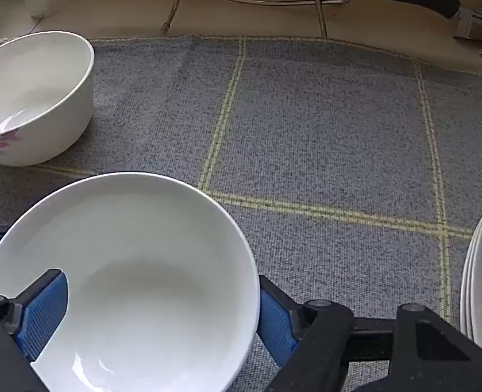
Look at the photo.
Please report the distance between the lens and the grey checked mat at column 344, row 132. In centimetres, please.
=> About 28.1 centimetres.
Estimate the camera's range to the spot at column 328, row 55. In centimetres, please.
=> It's roughly 32.7 centimetres from the lens.
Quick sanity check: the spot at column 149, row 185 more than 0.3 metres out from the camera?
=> no
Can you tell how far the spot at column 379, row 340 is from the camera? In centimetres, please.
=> Roughly 8.6 centimetres from the viewpoint.
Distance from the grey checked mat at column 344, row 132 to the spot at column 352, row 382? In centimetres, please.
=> Looks like 16.5 centimetres.
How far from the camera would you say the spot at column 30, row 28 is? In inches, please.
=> It's 15.3 inches away.
